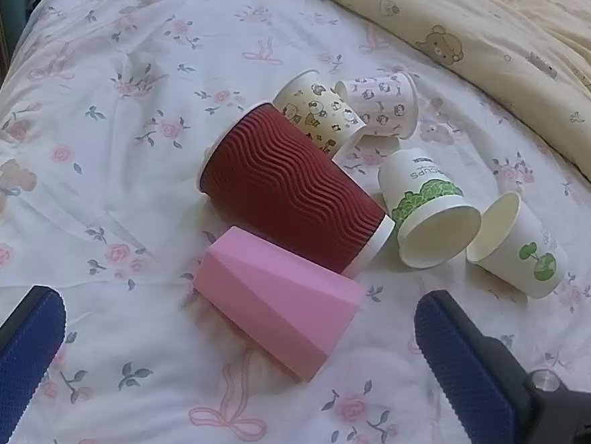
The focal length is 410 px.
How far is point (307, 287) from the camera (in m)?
0.228
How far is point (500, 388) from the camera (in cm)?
6.3
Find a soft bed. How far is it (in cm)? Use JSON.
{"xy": [116, 65], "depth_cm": 42.2}
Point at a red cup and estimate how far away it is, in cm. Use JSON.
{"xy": [294, 189], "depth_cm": 27.4}
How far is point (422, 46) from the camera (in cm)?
51.8
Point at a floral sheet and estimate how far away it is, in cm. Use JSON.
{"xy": [116, 119], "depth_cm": 37.2}
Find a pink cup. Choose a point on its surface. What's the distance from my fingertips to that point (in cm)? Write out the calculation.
Where the fingertips would meet: at (237, 281), depth ≈ 13.1 cm
Pink cup: at (280, 301), depth ≈ 22.7 cm
Ahead = object depth − fingertip depth = 22.7 − 13.1 = 9.6 cm
Right of the fingertips ≈ 2.4 cm
Down from the fingertips ≈ 3.8 cm
Distance = √(ahead² + right² + down²) = √(9.6² + 2.4² + 3.8²) = 10.6 cm
